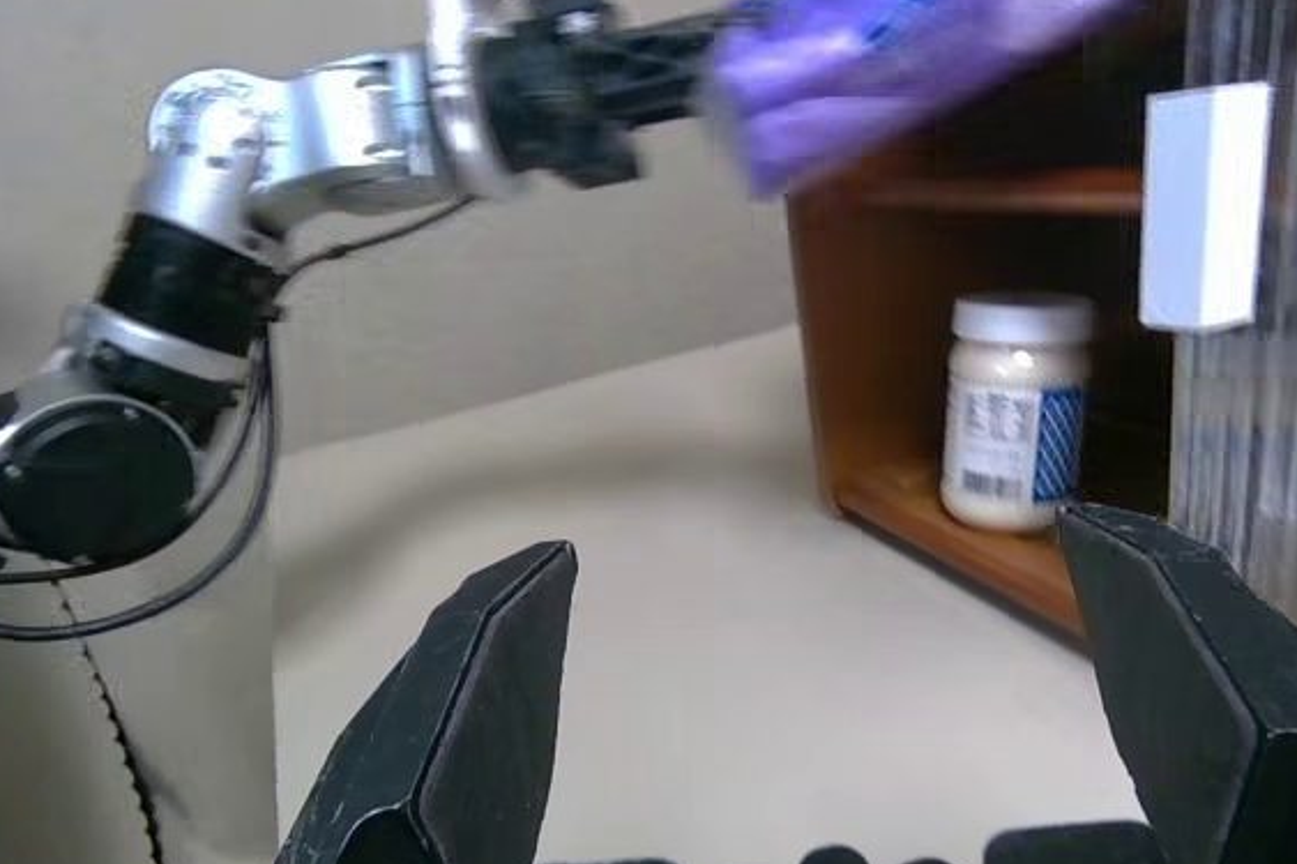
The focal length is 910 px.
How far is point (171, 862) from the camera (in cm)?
103.1
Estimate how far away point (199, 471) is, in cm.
34.9
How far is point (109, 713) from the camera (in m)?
0.940
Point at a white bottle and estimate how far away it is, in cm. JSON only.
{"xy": [1019, 362], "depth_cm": 35.9}
